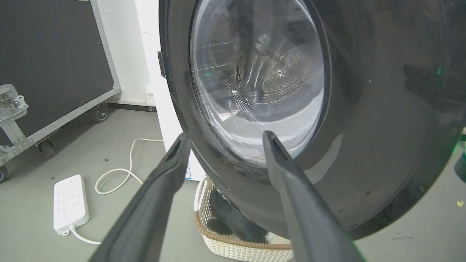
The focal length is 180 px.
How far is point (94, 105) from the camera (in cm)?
99.2
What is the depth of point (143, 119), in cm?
113.3
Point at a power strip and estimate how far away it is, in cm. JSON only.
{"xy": [70, 200], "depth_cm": 60.2}
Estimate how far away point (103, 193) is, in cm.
66.3
